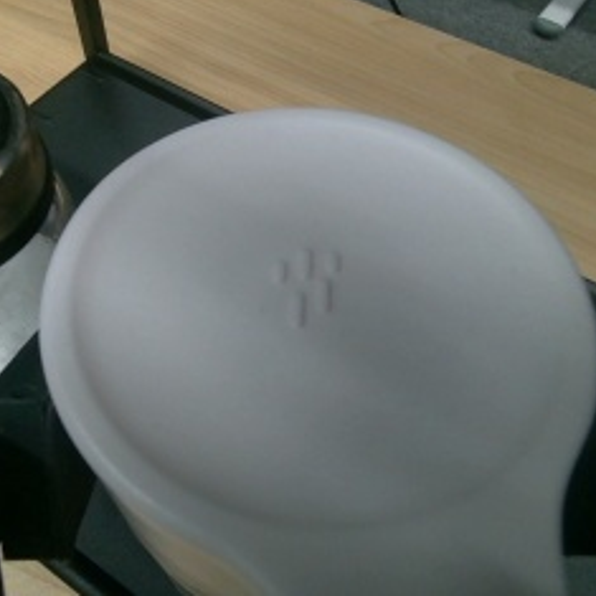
- gripper aperture needed for the round white lid seen at (318,325)?
A: 10.2 cm
B: 5.5 cm
C: 3.0 cm
- B
- The round white lid seen at (318,325) — depth?
A: 22.8 cm
B: 8.8 cm
C: 14.2 cm
D: 5.5 cm
- D
